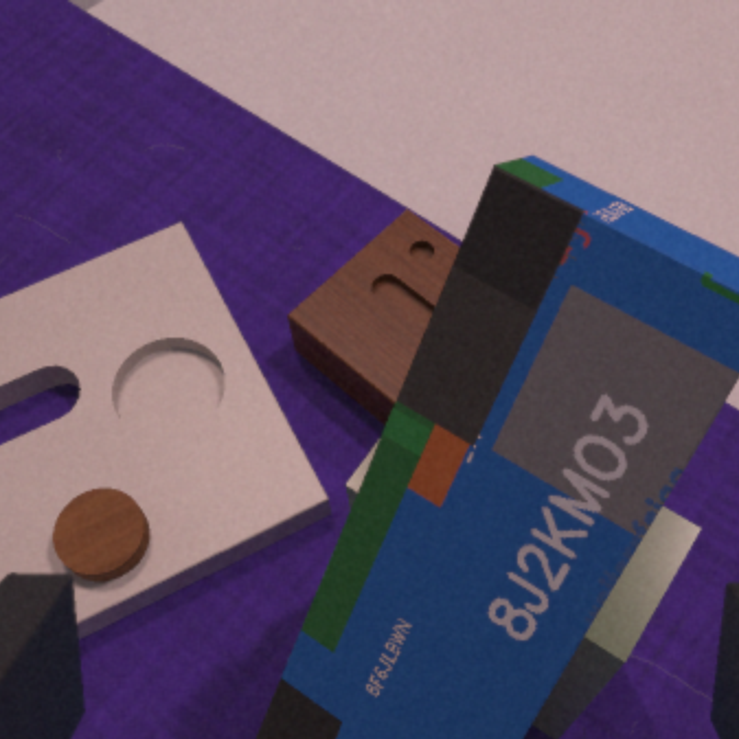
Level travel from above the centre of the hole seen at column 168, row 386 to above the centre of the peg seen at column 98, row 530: 6 centimetres
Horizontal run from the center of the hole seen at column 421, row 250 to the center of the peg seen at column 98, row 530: 15 centimetres
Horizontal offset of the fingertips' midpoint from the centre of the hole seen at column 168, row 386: 16 centimetres
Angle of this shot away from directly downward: 29°
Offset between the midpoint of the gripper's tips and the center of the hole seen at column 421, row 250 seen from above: 19 centimetres
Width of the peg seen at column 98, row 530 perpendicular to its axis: 3 centimetres
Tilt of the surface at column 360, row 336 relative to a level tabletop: 0°
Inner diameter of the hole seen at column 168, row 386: 4 centimetres
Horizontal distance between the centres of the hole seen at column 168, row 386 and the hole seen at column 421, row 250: 10 centimetres
